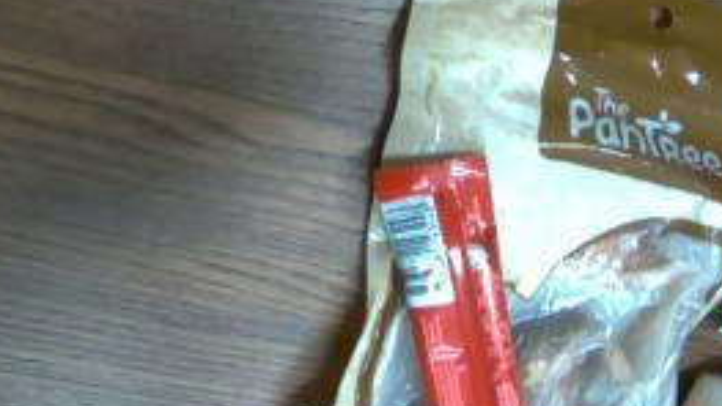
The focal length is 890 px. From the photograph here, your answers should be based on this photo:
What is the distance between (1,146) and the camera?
26.5cm

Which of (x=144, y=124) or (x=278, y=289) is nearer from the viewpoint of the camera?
(x=144, y=124)

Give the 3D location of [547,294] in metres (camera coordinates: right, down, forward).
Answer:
(0.058, 0.028, 0.286)

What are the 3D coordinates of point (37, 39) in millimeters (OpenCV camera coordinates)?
(-96, -48, 256)

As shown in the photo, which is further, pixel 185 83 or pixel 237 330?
pixel 237 330

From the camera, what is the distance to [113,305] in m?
0.29

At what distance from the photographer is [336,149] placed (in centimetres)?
28.2

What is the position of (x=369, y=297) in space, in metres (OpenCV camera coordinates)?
(0.002, 0.029, 0.282)

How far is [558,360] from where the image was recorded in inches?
11.49

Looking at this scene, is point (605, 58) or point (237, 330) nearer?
point (605, 58)

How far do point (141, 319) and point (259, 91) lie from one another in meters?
0.08

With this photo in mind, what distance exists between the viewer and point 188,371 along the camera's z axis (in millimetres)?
300

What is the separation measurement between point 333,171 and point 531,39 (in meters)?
0.07

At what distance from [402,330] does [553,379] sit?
0.05 m

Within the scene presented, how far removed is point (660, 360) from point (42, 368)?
0.659 ft

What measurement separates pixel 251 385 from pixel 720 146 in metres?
0.17

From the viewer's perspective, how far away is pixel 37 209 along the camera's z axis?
27.3cm

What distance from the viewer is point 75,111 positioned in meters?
0.27

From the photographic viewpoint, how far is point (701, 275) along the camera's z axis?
29.0cm

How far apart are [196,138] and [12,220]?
6.2cm

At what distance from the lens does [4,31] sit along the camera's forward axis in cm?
25.3
